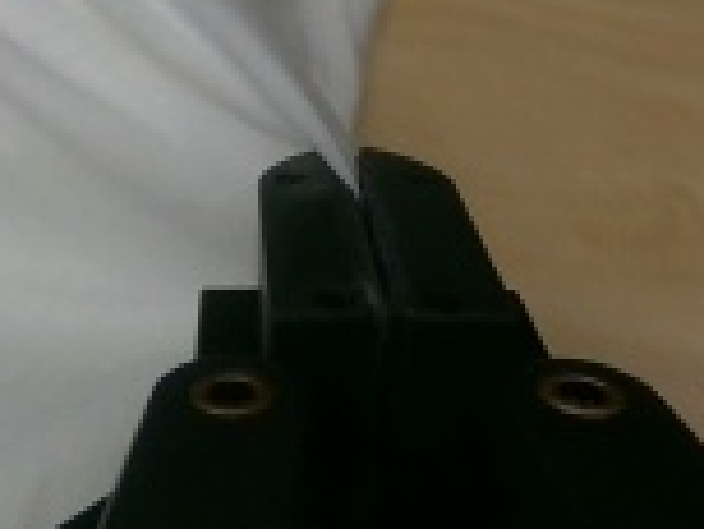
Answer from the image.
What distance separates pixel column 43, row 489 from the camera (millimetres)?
Around 174 millimeters.
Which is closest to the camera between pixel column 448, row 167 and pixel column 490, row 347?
Pixel column 490, row 347.
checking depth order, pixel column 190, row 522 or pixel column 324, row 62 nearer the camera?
Pixel column 190, row 522.
